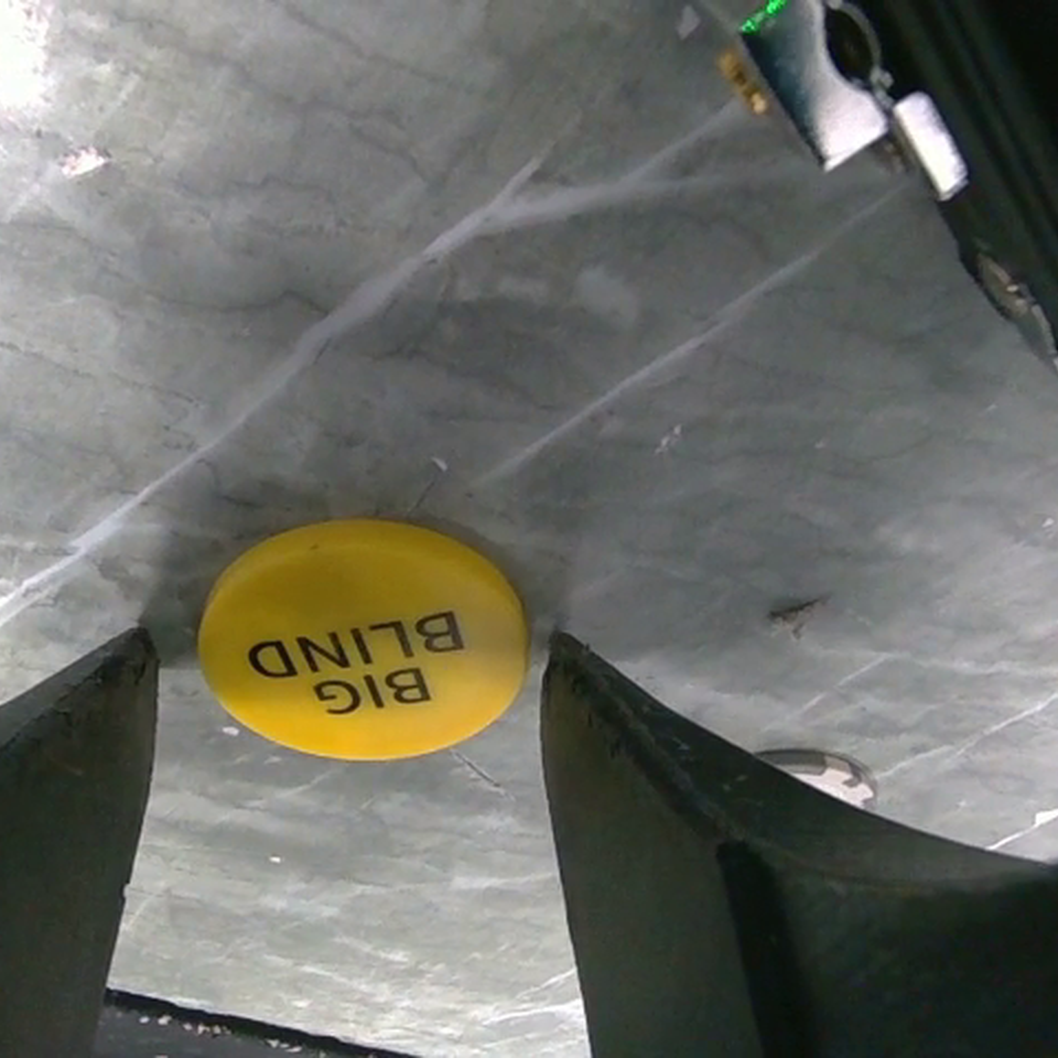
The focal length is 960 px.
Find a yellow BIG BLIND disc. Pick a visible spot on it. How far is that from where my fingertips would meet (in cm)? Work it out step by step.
Where the fingertips would meet: at (348, 646), depth ≈ 14.9 cm
Yellow BIG BLIND disc: at (360, 644), depth ≈ 14.2 cm
Ahead = object depth - fingertip depth = 14.2 - 14.9 = -0.7 cm
Right of the fingertips ≈ 0.2 cm
Down from the fingertips ≈ -0.1 cm
Total distance = √(ahead² + right² + down²) = √((-0.7)² + 0.2² + (-0.1)²) = 0.7 cm
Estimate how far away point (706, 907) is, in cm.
7.1
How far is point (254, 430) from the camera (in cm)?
12.3
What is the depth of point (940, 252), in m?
0.10
